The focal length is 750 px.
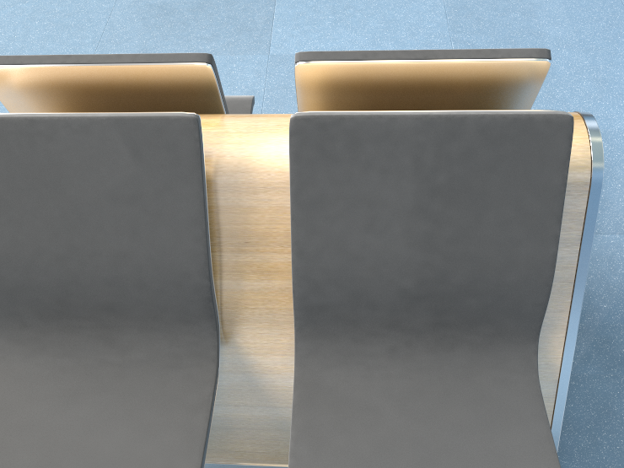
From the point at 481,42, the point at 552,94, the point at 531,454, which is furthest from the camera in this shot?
the point at 481,42

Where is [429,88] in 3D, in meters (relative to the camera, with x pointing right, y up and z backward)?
(0.24, 0.30, -1.52)

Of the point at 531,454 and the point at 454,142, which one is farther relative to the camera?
the point at 531,454

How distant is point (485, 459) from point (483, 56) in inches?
29.6

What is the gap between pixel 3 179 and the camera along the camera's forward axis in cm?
139

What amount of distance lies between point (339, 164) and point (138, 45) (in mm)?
2028

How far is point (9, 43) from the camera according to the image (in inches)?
124

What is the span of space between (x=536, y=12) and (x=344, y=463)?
7.90ft

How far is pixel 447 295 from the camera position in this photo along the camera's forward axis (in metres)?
1.47

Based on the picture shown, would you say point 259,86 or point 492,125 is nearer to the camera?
point 492,125

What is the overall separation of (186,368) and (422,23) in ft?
6.90

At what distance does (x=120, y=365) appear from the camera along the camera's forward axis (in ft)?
5.15

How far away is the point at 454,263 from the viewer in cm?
143

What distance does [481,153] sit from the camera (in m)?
1.33

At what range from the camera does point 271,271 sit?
5.03 ft

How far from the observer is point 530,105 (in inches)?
62.4

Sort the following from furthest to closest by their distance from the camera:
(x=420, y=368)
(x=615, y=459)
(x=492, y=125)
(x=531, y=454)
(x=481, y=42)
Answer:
1. (x=481, y=42)
2. (x=615, y=459)
3. (x=420, y=368)
4. (x=531, y=454)
5. (x=492, y=125)

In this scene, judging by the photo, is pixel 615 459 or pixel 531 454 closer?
pixel 531 454

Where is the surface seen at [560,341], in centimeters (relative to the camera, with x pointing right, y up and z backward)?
(51, -22, -158)

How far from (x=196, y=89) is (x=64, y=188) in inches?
13.7

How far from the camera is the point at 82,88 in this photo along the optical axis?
1542mm

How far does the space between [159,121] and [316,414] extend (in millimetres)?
644

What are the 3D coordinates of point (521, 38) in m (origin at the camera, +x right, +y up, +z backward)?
(0.84, 0.79, -3.05)
